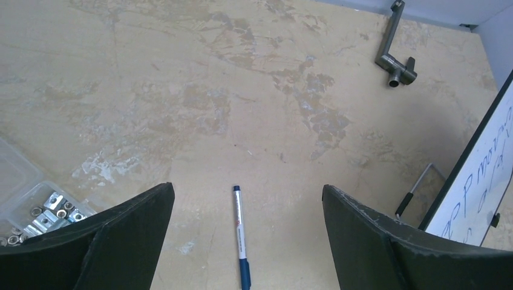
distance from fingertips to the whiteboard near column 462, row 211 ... 32.6 cm
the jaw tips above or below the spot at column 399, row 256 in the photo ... above
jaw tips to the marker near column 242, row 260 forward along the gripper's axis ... 4.0 cm
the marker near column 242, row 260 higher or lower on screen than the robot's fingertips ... lower
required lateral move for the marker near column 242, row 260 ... left
